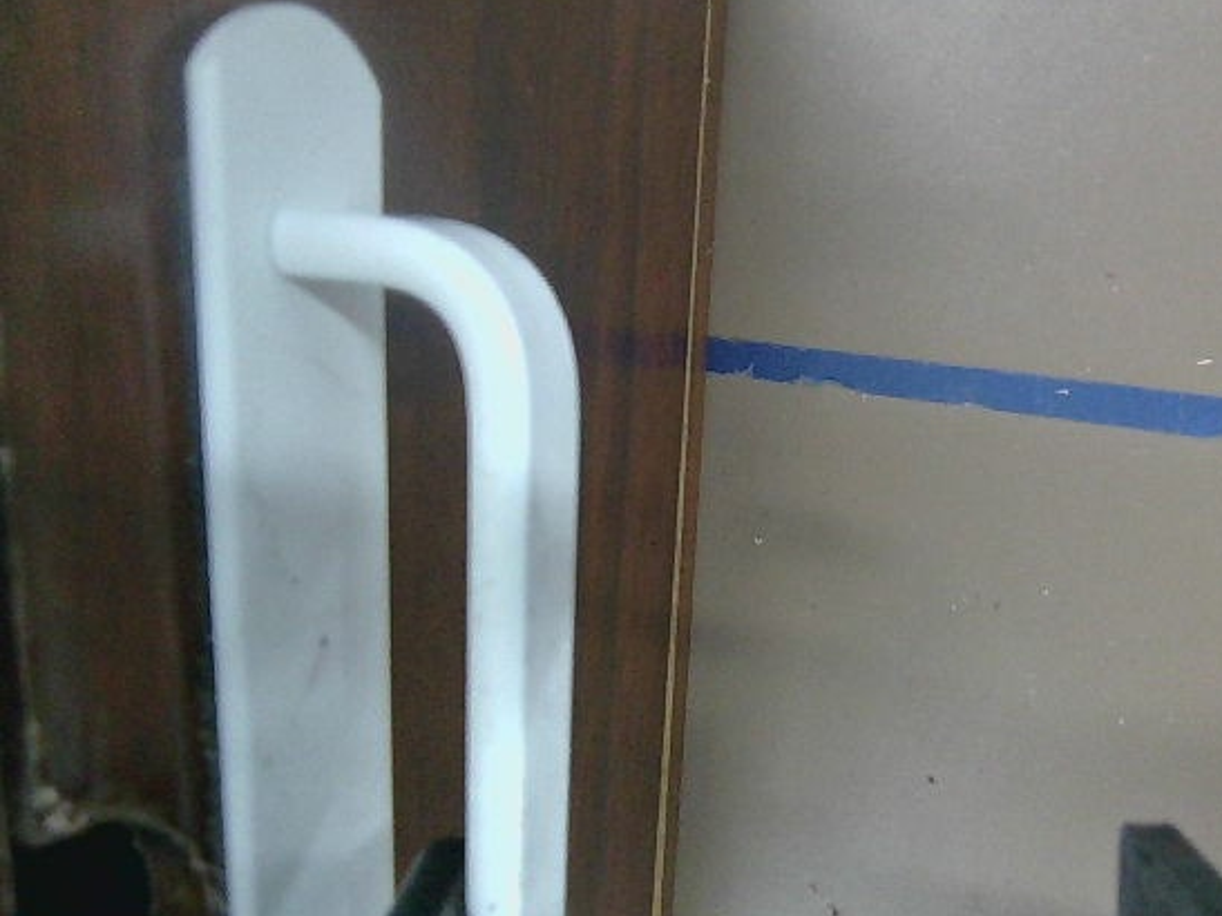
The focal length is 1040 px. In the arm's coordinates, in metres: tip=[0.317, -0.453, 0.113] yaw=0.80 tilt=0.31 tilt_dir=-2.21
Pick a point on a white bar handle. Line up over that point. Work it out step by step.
White bar handle: at (526, 608)
Where the gripper would land: (906, 635)
Gap right in the picture ≈ -0.017 m
Gap up in the picture ≈ 0.050 m
Picture right, in the arm's axes = (cos(yaw), sin(yaw)) = (cos(0.80), sin(0.80)) = (0.697, 0.717)
Picture up, in the arm's axes = (-sin(yaw), cos(yaw)) = (-0.717, 0.697)
Move = gap right × picture right + gap up × picture up = -0.017 × (0.697, 0.717) + 0.050 × (-0.717, 0.697) = (-0.048, 0.023) m
Goal = tip + move = (0.317, -0.453) + (-0.048, 0.023) = (0.269, -0.430) m
Distance to move = √((-0.048)² + 0.023²) = 0.053 m
Lined up before the move (within 0.02 m)? 0.053 ≥ 0.02, so no
